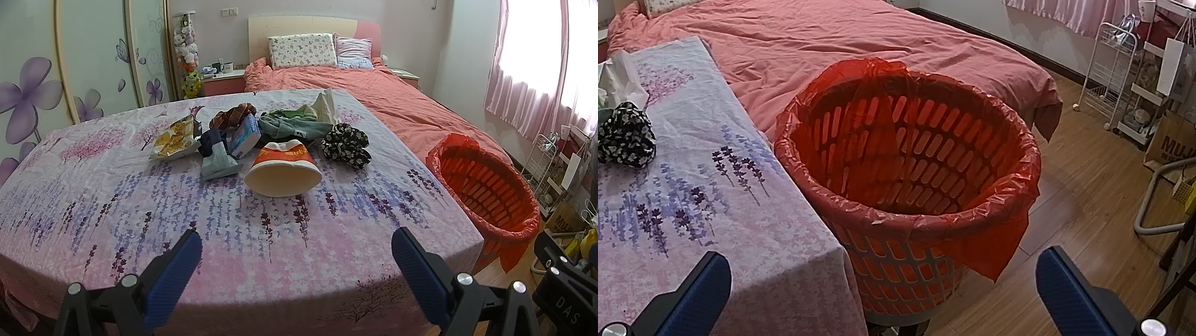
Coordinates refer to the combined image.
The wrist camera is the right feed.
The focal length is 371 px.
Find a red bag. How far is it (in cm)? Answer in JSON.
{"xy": [910, 171], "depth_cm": 55.0}
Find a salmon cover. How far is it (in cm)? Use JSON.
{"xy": [852, 46], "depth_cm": 125.3}
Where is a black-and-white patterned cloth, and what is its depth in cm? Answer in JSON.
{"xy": [625, 136], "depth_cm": 28.0}
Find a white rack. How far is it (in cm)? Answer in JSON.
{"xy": [1115, 69], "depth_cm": 192.5}
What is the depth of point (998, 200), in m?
0.298
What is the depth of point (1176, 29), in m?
1.324
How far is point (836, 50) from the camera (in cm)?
123.2
